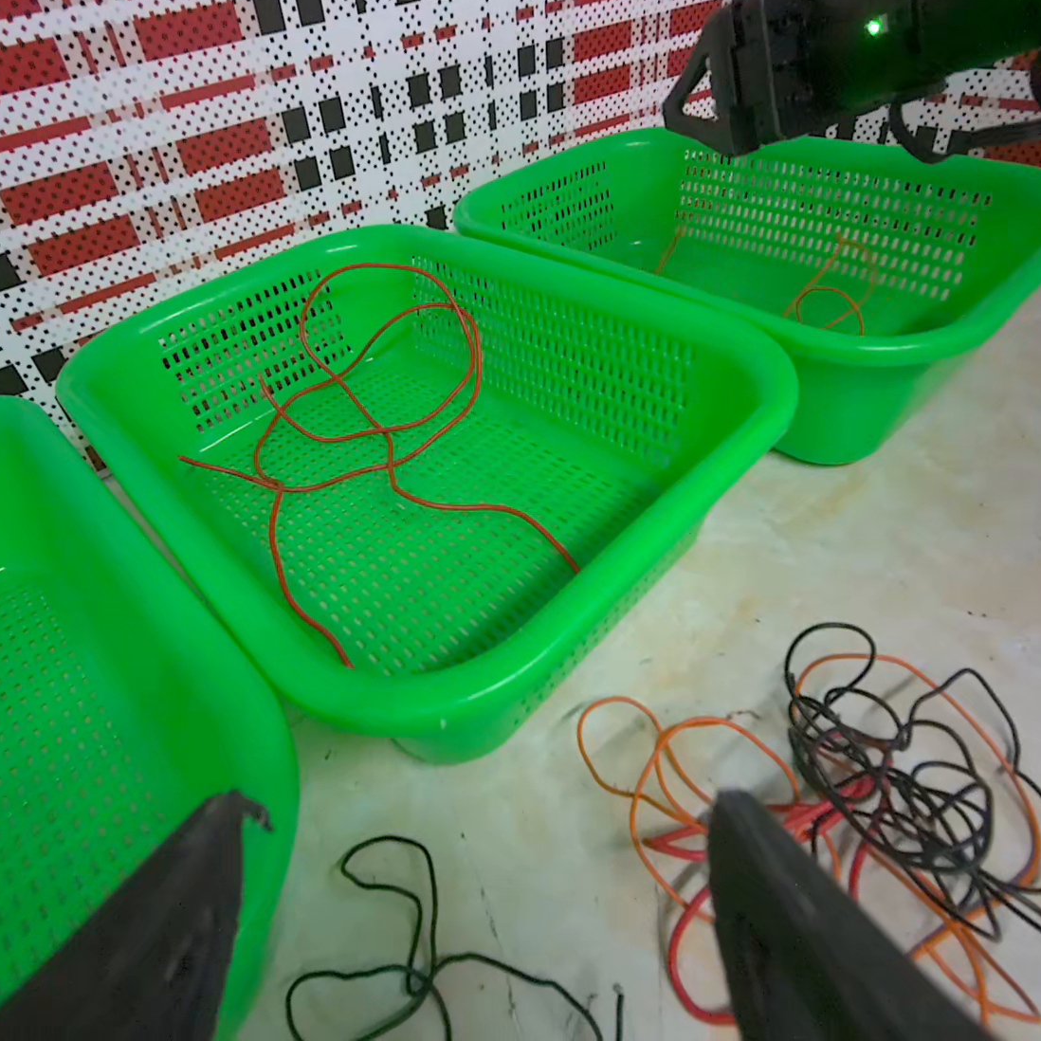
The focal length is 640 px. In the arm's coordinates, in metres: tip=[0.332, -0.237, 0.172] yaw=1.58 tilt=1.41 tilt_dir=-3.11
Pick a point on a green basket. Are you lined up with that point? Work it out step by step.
Green basket: pixel (635, 403)
Going straight down, the gripper lands: below the image
Gap right in the image ~ 0.084 m
Gap up in the image ~ 0.274 m
Image right, in the arm's axes = (cos(yaw), sin(yaw)) = (cos(1.58), sin(1.58)) = (-0.009, 1.000)
Image up, in the arm's axes = (-sin(yaw), cos(yaw)) = (-1.000, -0.009)
Move = gap right * image right + gap up * image up = 0.084 * (-0.009, 1.000) + 0.274 * (-1.000, -0.009) = (-0.275, 0.082) m
Goal = tip + move = (0.332, -0.237) + (-0.275, 0.082) = (0.057, -0.155) m
Length of the move = sqrt((-0.275)**2 + 0.082**2) = 0.287 m
Lined up (within 0.02 m)? 0.287 >= 0.02, so no
